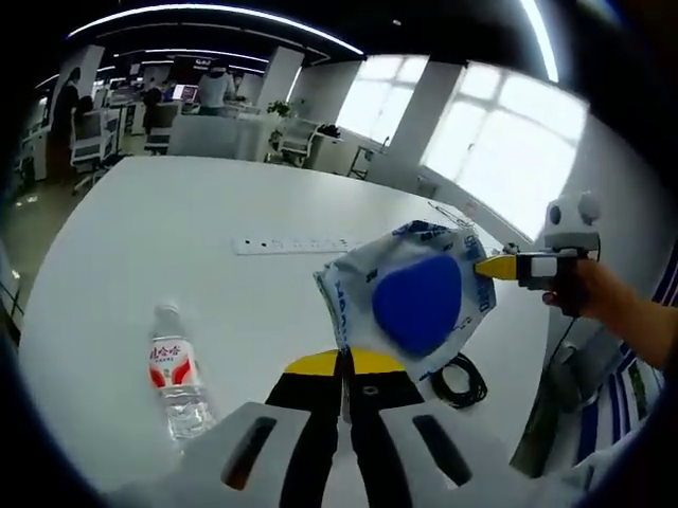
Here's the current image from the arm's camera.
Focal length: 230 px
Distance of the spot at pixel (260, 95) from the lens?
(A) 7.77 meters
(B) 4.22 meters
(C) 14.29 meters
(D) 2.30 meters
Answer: (B)
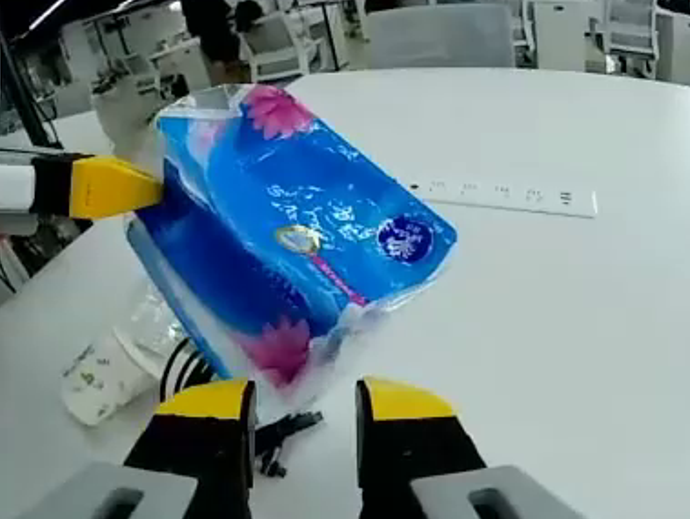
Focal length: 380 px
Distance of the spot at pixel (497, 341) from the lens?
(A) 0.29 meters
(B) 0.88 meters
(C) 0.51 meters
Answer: (A)
